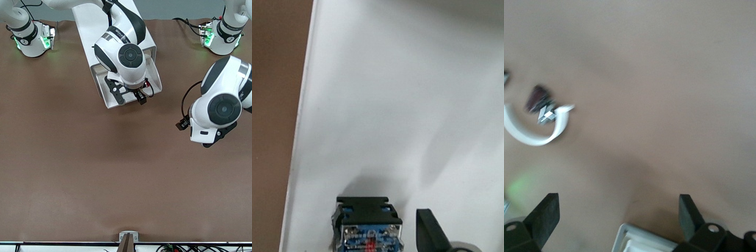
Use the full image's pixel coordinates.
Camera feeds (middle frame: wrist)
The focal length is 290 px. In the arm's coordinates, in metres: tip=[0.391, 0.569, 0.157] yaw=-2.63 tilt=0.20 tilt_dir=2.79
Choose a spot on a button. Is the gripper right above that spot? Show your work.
Button: at (366, 243)
Spot straight below the gripper: (332, 214)
Offset right in the image ~ 0.016 m
Offset up in the image ~ -0.007 m
Image right, in the arm's axes = (cos(yaw), sin(yaw)) = (cos(-2.63), sin(-2.63)) = (-0.872, -0.490)
Image up, in the arm's axes = (-sin(yaw), cos(yaw)) = (0.490, -0.872)
Move = offset right * image right + offset up * image up = 0.016 * (-0.872, -0.490) + (-0.007) * (0.490, -0.872) = (-0.017, -0.002) m
Goal = tip + move = (0.391, 0.569) + (-0.017, -0.002) = (0.374, 0.567) m
Distance to move = sqrt((-0.017)**2 + (-0.002)**2) = 0.017 m
Lined up (within 0.02 m)? 0.017 < 0.02, so yes
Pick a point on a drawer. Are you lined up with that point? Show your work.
Drawer: at (430, 81)
Spot straight below the gripper: (332, 214)
Offset right in the image ~ 0.059 m
Offset up in the image ~ 0.074 m
Image right, in the arm's axes = (cos(yaw), sin(yaw)) = (cos(-2.63), sin(-2.63)) = (-0.872, -0.490)
Image up, in the arm's axes = (-sin(yaw), cos(yaw)) = (0.490, -0.872)
Move = offset right * image right + offset up * image up = 0.059 * (-0.872, -0.490) + 0.074 * (0.490, -0.872) = (-0.015, -0.093) m
Goal = tip + move = (0.391, 0.569) + (-0.015, -0.093) = (0.376, 0.476) m
Distance to move = sqrt((-0.015)**2 + (-0.093)**2) = 0.094 m
Lined up (within 0.02 m)? 0.094 >= 0.02, so no
